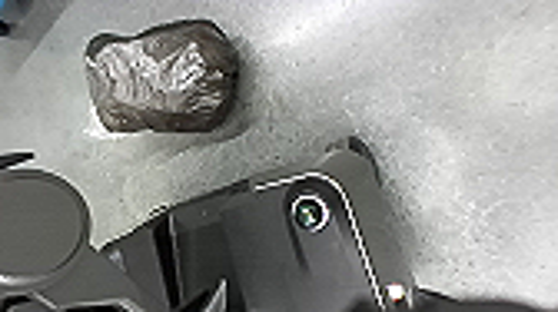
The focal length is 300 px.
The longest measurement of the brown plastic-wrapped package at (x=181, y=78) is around 32 cm.
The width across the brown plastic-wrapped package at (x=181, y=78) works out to 22 cm.
